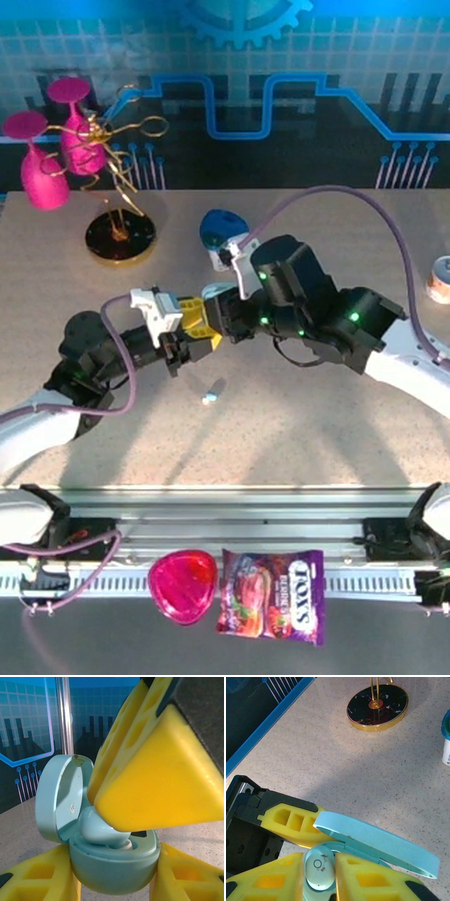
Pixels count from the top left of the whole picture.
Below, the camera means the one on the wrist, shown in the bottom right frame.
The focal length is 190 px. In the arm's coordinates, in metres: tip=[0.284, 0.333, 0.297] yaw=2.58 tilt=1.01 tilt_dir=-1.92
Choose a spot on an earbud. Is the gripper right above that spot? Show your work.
Earbud: pixel (318, 869)
Where the gripper would land: (325, 864)
Gap right in the image ≈ -0.004 m
Gap up in the image ≈ -0.001 m
Image right, in the arm's axes = (cos(yaw), sin(yaw)) = (cos(2.58), sin(2.58)) = (-0.846, 0.533)
Image up, in the arm's axes = (-sin(yaw), cos(yaw)) = (-0.533, -0.846)
Move = gap right * image right + gap up * image up = -0.004 * (-0.846, 0.533) + (-0.001) * (-0.533, -0.846) = (0.004, -0.001) m
Target = tip + move = (0.284, 0.333) + (0.004, -0.001) = (0.288, 0.332) m
Distance to move = sqrt(0.004^2 + (-0.001)^2) = 0.004 m
Lined up (within 0.02 m)? 0.004 < 0.02, so yes
